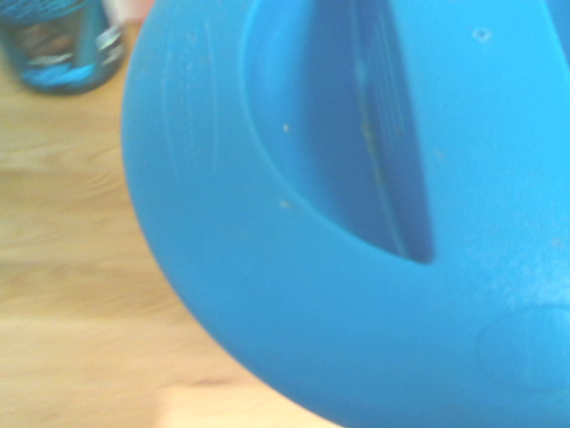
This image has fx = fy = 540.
front-most of pixel (93,326), pixel (78,203) - pixel (93,326)
front-most of pixel (200,393), pixel (120,39) - pixel (200,393)
pixel (25,77) to pixel (48,167) straight line - 4.7 inches
